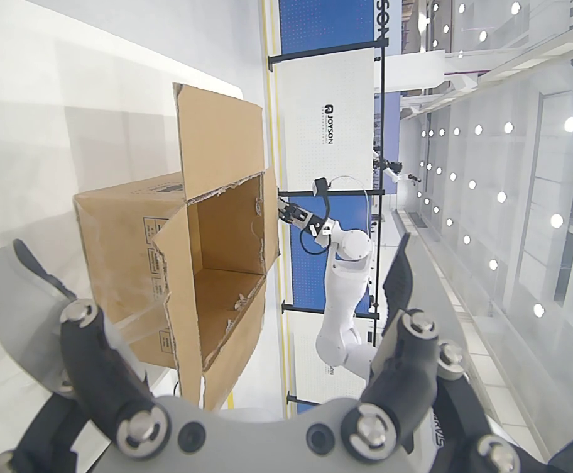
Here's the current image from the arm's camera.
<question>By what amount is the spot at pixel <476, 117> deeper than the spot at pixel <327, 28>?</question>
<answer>Approximately 3.34 meters</answer>
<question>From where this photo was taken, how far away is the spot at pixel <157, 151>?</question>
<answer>Approximately 0.50 meters</answer>
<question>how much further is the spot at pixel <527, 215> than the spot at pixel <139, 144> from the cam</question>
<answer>Approximately 4.76 meters</answer>
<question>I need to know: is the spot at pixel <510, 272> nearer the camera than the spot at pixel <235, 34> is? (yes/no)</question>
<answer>No</answer>
